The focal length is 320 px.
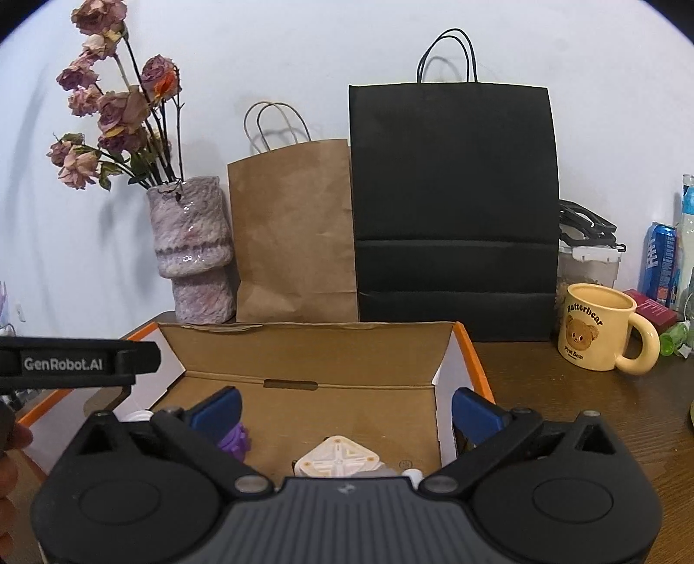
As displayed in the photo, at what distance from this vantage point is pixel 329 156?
1.321 feet

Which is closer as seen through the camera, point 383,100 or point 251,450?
point 251,450

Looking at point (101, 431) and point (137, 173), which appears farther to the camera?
point (137, 173)

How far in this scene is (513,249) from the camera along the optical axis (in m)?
0.34

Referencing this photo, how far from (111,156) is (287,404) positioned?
1.703ft

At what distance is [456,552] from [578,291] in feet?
1.29

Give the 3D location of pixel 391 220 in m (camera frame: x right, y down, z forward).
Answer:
(0.050, -0.109, 0.364)

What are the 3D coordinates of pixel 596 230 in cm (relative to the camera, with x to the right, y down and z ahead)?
(31.4, -10.6, 30.9)

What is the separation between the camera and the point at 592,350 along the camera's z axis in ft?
0.91

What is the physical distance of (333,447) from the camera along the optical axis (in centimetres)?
19.1

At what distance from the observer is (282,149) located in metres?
0.41

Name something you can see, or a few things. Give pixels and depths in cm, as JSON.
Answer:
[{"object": "purple cap", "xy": [236, 442], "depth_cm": 22.2}, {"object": "yellow bear mug", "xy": [596, 332], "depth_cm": 27.1}]

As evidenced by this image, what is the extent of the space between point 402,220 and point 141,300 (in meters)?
0.62

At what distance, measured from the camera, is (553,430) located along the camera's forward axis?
2.95 inches

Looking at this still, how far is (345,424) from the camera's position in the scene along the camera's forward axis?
0.26m

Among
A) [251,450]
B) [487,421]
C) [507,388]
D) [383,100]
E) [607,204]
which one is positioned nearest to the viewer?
[487,421]

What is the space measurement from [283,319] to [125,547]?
1.455ft

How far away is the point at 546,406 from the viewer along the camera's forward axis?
250mm
